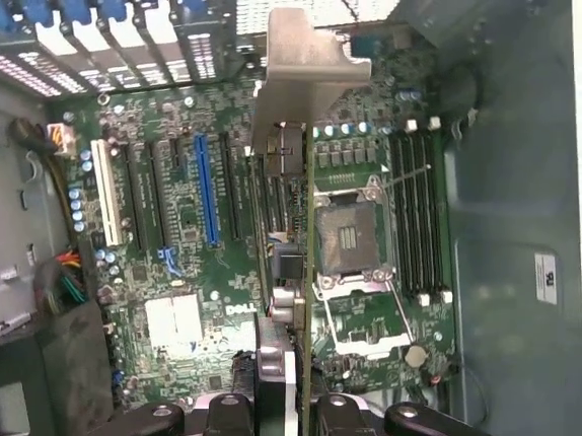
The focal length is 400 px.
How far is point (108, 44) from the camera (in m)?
0.238
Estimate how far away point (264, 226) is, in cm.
34.1
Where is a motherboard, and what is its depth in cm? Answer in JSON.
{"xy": [184, 217], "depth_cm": 33.9}
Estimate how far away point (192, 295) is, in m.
0.340
